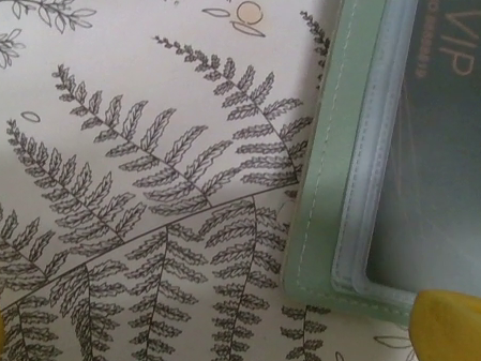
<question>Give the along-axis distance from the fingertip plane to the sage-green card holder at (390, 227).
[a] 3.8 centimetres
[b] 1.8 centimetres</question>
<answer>b</answer>
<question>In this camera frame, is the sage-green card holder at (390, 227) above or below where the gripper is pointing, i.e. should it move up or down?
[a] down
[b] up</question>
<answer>b</answer>
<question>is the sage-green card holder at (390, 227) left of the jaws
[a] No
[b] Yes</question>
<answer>a</answer>
